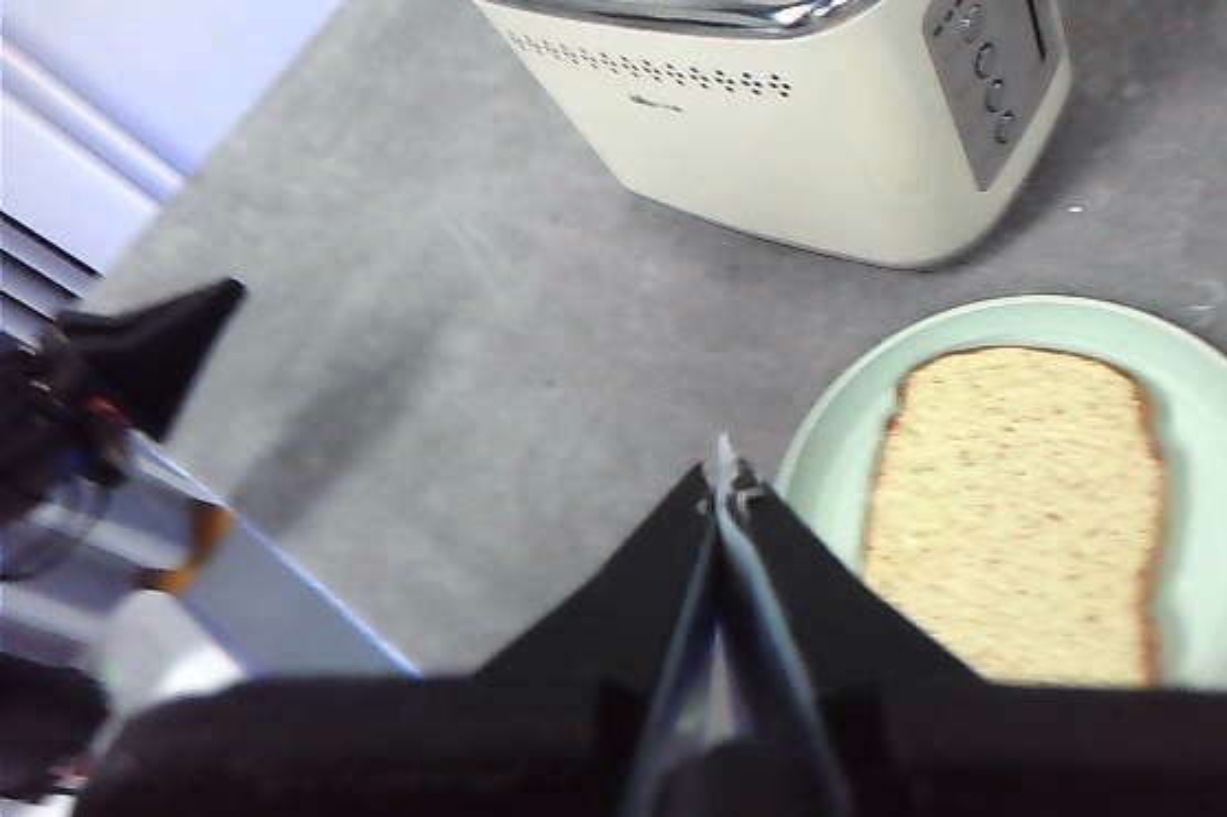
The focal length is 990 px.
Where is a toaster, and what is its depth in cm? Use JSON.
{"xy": [809, 56], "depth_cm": 36.8}
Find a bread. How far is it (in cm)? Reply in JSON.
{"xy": [1016, 518], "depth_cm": 38.6}
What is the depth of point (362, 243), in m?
0.688
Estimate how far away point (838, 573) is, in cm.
9.8
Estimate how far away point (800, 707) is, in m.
0.080
